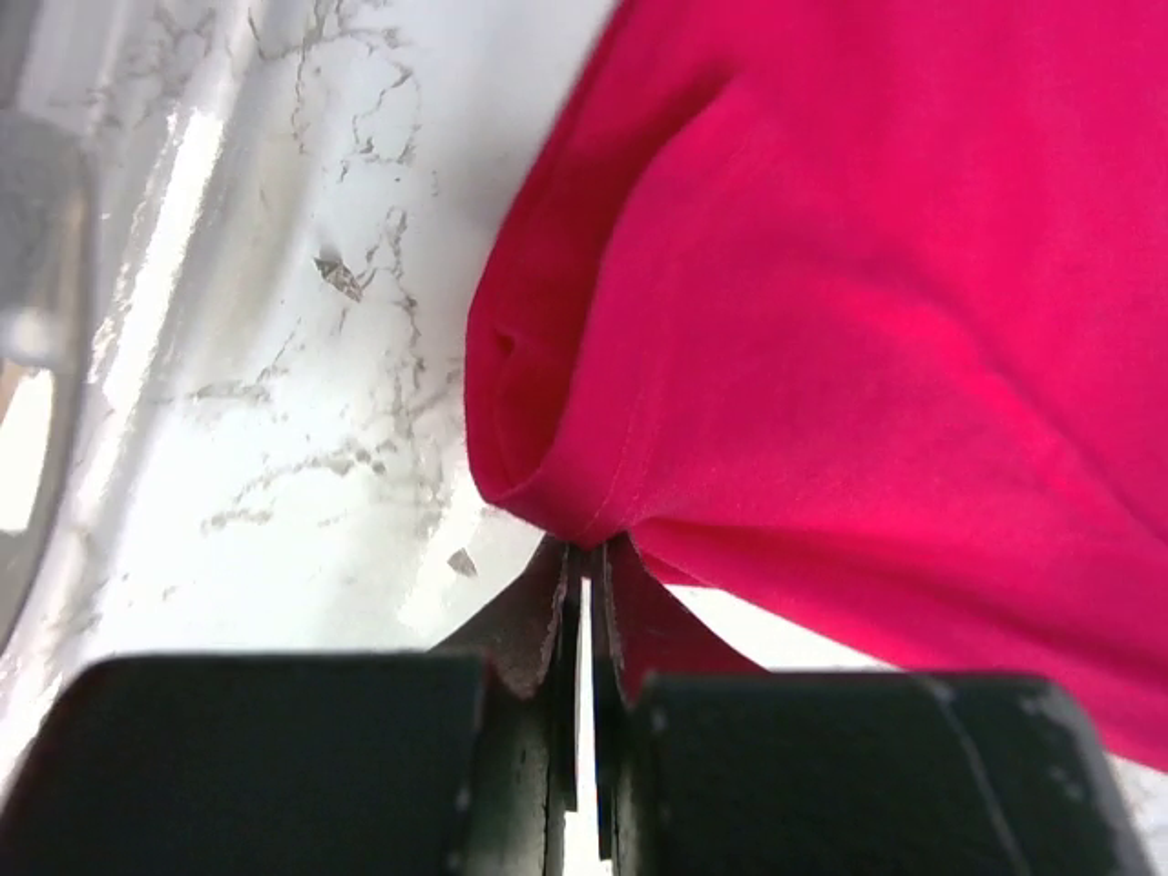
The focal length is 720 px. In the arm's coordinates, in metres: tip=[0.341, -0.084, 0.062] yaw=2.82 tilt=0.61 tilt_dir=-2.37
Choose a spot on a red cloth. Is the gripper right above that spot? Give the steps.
Red cloth: pixel (816, 329)
Where the gripper would land: (566, 501)
Error right in the image ≈ 0.078 m
Error up in the image ≈ 0.030 m
Image right, in the arm's axes = (cos(yaw), sin(yaw)) = (cos(2.82), sin(2.82)) = (-0.949, 0.316)
Image up, in the arm's axes = (-sin(yaw), cos(yaw)) = (-0.316, -0.949)
Move = error right * image right + error up * image up = 0.078 * (-0.949, 0.316) + 0.030 * (-0.316, -0.949) = (-0.084, -0.004) m
Goal = tip + move = (0.341, -0.084) + (-0.084, -0.004) = (0.257, -0.088) m
Distance to move = sqrt((-0.084)^2 + (-0.004)^2) = 0.084 m
Lined up (within 0.02 m)? 0.084 >= 0.02, so no
